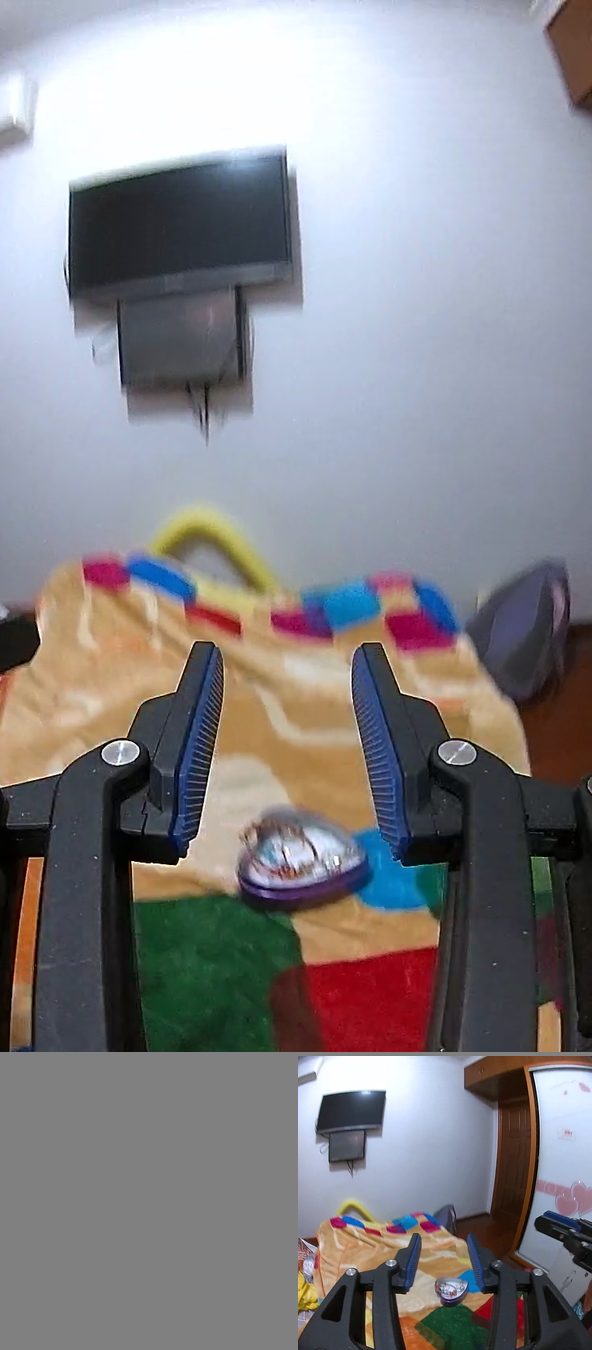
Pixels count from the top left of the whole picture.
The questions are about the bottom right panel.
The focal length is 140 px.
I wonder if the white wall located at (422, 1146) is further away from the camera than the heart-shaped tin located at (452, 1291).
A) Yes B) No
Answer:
A
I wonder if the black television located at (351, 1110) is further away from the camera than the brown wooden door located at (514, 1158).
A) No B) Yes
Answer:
A
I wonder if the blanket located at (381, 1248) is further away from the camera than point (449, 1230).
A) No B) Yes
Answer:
A
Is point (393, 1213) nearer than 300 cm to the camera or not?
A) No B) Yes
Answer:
B
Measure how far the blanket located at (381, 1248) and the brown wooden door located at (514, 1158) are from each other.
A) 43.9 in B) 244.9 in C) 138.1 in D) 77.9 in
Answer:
D
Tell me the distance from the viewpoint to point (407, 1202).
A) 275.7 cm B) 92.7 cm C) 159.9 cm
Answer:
C
